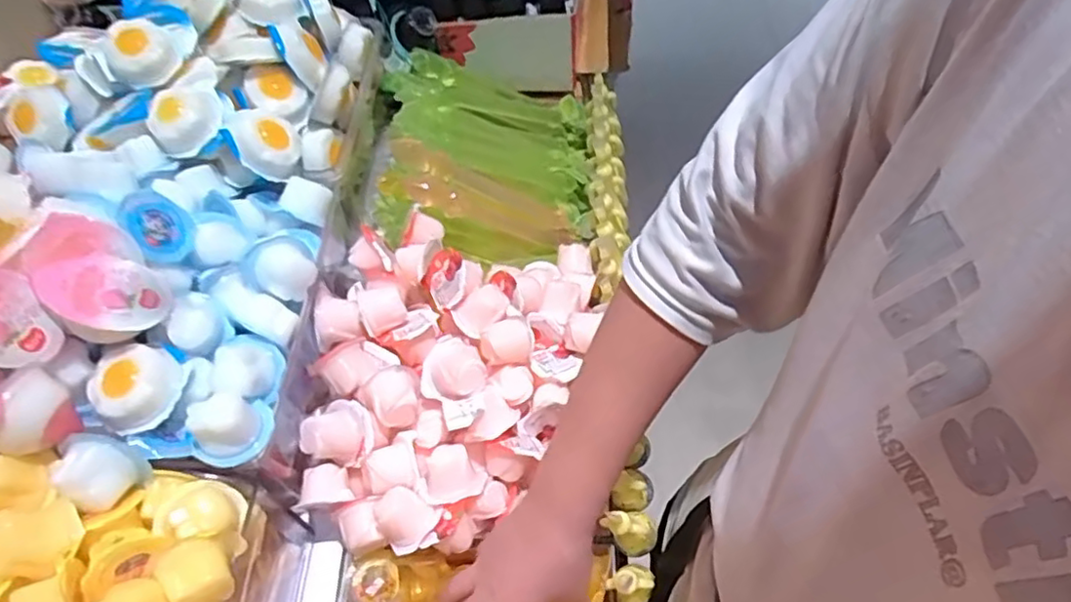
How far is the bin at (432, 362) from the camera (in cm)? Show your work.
Edges: (415, 212), (415, 552)
Physical size ≈ 33.1 cm
Size in pixels = 552 − 212 = 340 px
Focal length ≈ 640 px
Distance from the camera = focal length × physical size / size in pixels = 640 × 33.1 / 340 = 62.3 cm
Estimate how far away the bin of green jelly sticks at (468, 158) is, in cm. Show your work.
Edges: (378, 176), (589, 174)
Physical size ≈ 26.7 cm
Size in pixels = √((589 − 378)² + (176 − 174)²) = 211 px
Distance from the camera = focal length × physical size / size in pixels = 640 × 26.7 / 211 = 81.0 cm
